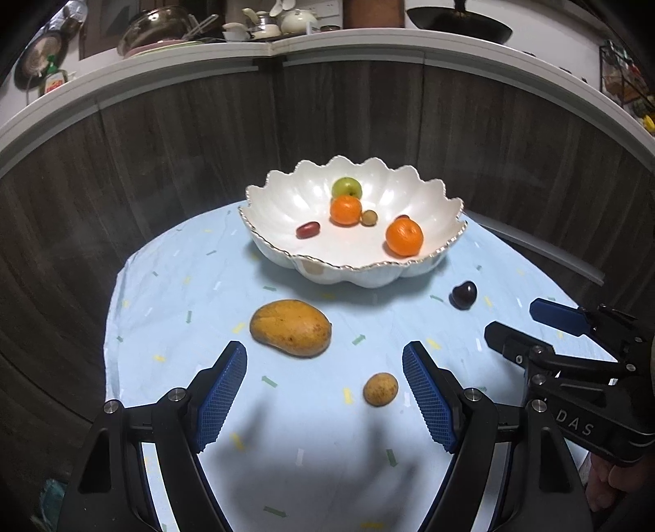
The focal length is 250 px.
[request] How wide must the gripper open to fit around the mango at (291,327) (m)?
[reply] approximately 0.047 meters
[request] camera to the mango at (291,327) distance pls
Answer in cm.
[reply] approximately 20.1 centimeters
